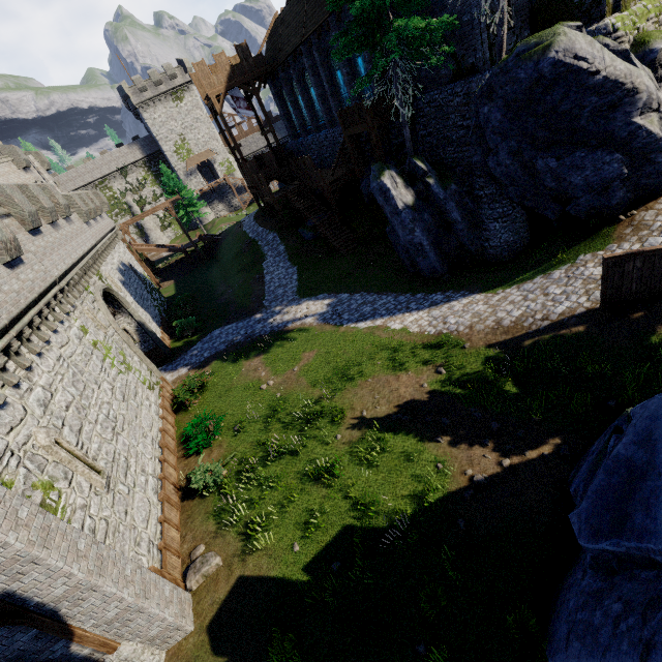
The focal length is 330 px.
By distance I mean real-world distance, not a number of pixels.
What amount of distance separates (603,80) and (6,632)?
21.1 m

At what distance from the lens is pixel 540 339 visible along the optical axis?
1178 centimetres

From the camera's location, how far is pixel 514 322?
12.8m

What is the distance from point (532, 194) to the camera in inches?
559

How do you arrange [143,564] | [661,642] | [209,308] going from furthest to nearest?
[209,308] > [143,564] > [661,642]

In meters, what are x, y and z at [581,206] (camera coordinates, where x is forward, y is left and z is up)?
(13.05, -9.89, 4.92)

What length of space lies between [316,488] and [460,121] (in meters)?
18.0

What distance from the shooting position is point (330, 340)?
17781 millimetres

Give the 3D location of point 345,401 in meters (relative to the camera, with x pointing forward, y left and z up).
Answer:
(13.83, -0.63, -2.96)

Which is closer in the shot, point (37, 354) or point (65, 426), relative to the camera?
point (65, 426)

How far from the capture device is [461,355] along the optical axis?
13.2 meters

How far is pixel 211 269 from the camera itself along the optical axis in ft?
122

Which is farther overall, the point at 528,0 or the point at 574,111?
the point at 528,0

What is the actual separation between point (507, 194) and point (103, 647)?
20.5m

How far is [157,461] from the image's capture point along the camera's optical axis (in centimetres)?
1368

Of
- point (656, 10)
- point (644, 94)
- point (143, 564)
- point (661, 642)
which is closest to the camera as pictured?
point (661, 642)

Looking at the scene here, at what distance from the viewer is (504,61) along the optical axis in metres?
11.5

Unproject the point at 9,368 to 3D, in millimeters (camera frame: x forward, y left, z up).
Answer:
(9234, 8960, -1053)

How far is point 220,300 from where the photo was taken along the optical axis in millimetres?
28359

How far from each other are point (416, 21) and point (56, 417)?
1947 centimetres

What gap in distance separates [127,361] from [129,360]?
0.32m

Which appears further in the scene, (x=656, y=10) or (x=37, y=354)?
(x=656, y=10)

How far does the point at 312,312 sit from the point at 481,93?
13398 mm
